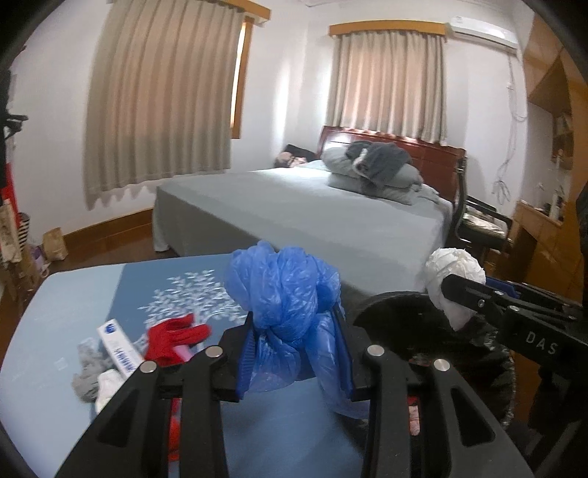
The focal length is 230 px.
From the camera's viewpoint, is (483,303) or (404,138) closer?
(483,303)

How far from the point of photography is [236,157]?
93.78 inches

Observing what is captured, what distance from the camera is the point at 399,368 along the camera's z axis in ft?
0.199

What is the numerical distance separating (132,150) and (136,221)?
2.198 ft

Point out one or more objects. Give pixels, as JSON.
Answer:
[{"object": "table", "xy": [55, 405]}]

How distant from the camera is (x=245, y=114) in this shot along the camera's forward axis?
2231 mm

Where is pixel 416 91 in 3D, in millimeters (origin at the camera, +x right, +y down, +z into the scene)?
(1287, -1667, 1658)

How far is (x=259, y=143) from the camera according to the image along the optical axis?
2.561 meters

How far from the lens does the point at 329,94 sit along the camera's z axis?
90.18 inches

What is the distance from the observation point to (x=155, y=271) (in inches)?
15.78

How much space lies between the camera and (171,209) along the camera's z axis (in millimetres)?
1272

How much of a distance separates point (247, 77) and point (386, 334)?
278.4cm

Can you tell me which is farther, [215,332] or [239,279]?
[215,332]

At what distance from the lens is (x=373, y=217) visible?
100.2cm

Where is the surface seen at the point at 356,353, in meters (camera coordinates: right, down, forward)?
(0.023, 0.037, 0.073)

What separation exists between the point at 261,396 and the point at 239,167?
2.603m

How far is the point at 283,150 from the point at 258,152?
0.442 metres

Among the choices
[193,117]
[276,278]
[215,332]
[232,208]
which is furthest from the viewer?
[193,117]
